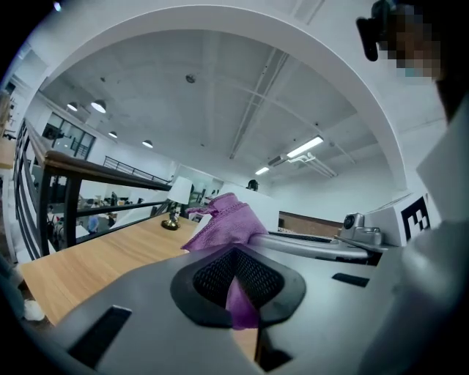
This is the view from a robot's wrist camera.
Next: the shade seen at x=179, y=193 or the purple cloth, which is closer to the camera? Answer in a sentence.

The purple cloth is nearer the lens.

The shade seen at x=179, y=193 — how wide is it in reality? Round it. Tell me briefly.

Probably around 5 in.

